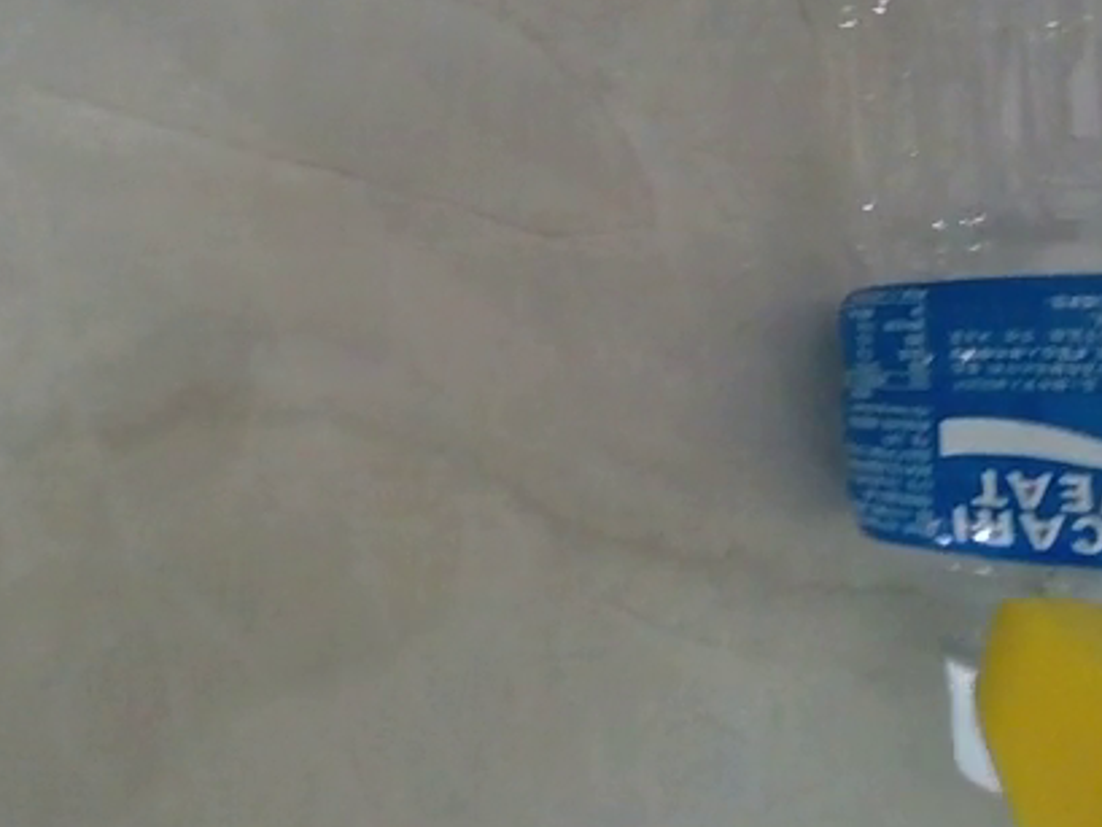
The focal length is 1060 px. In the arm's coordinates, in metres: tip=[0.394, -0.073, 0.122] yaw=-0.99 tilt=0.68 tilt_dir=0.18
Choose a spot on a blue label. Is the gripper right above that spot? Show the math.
Blue label: at (1035, 459)
Where the gripper would land: (288, 543)
Error right in the image: about 0.108 m
Error up in the image: about 0.014 m
Image right, in the arm's axes = (cos(yaw), sin(yaw)) = (cos(-0.99), sin(-0.99)) = (0.549, -0.836)
Image up, in the arm's axes = (-sin(yaw), cos(yaw)) = (0.836, 0.549)
Move = error right * image right + error up * image up = 0.108 * (0.549, -0.836) + 0.014 * (0.836, 0.549) = (0.071, -0.083) m
Target = tip + move = (0.394, -0.073) + (0.071, -0.083) = (0.465, -0.156) m
Length of the move = sqrt(0.071^2 + (-0.083)^2) = 0.109 m
Lined up (within 0.02 m)? 0.109 >= 0.02, so no
